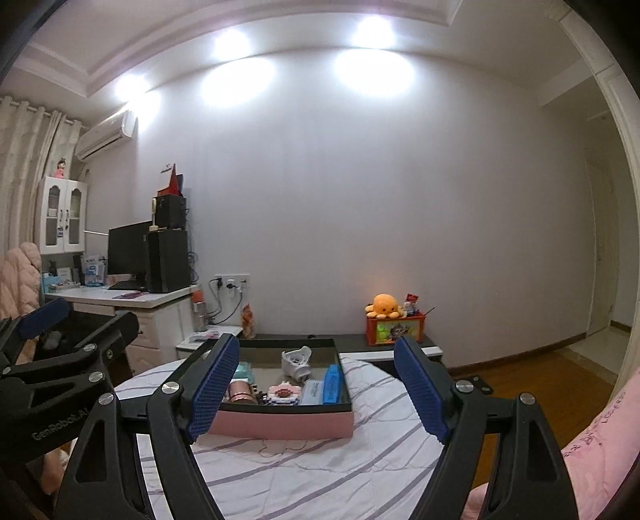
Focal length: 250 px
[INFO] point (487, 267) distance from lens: 146 centimeters
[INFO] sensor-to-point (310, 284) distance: 153 centimeters
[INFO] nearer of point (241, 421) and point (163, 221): Point (241, 421)
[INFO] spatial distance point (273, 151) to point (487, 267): 169 centimeters
